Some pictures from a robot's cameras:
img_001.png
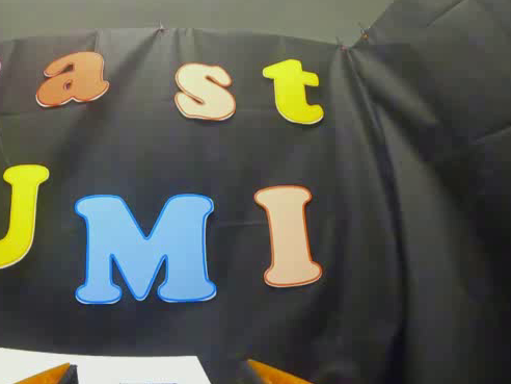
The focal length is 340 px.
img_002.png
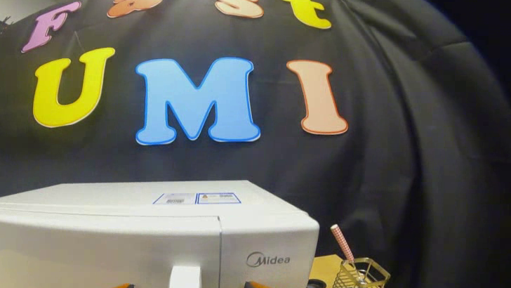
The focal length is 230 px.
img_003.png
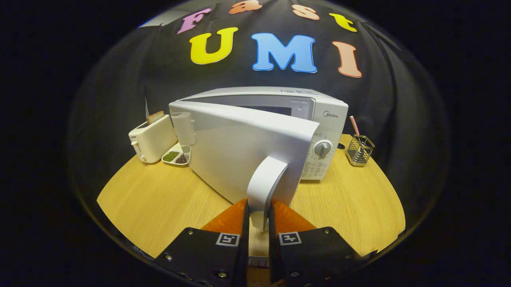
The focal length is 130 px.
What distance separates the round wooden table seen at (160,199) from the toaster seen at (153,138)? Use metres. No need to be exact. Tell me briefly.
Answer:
0.29 m
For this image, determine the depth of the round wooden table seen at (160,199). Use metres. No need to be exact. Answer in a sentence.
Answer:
It's roughly 0.27 m from the lens.
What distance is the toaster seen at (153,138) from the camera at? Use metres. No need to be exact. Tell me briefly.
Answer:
Estimated at 0.40 m.
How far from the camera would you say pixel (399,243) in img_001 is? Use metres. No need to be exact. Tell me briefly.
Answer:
0.87 m.
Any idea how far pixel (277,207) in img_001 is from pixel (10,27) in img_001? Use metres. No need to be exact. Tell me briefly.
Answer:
Best guess: 2.79 m.
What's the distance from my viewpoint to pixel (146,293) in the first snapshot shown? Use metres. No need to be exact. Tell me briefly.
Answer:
0.75 m.
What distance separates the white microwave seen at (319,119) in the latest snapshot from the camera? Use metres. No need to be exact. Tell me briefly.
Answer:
Somewhere near 0.24 m.
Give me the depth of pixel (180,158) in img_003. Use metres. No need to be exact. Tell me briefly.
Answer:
About 0.44 m.
